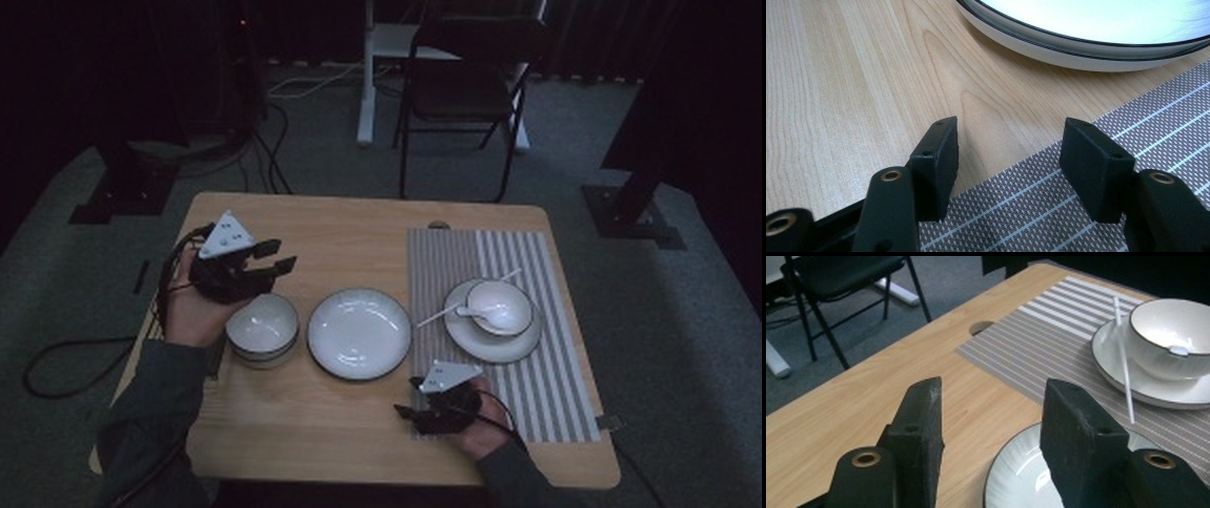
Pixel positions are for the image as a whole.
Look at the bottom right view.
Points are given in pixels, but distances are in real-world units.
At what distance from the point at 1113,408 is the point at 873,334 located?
1.385m

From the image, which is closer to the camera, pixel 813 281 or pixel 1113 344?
pixel 1113 344

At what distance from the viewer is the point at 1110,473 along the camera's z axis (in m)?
0.077

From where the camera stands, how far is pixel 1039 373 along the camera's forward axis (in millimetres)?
454

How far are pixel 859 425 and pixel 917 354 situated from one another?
147mm

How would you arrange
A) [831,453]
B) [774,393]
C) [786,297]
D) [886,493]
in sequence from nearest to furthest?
[886,493] < [831,453] < [774,393] < [786,297]

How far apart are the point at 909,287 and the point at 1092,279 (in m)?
1.472

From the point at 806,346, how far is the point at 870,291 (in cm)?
52.3

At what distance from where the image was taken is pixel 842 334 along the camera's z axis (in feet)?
5.209

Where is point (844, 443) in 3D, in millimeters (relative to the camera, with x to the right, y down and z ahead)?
(-173, 74, 379)

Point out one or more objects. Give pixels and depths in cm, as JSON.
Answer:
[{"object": "bowl", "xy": [1184, 334], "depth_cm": 43.6}]

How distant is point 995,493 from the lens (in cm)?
29.6

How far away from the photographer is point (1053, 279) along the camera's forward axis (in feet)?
2.117

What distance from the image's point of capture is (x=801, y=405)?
16.87 inches

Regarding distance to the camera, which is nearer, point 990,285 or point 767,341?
point 767,341

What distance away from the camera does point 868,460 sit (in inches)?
2.75

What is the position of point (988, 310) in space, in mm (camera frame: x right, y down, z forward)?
(-1, -124, 578)

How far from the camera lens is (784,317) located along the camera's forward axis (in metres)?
1.735
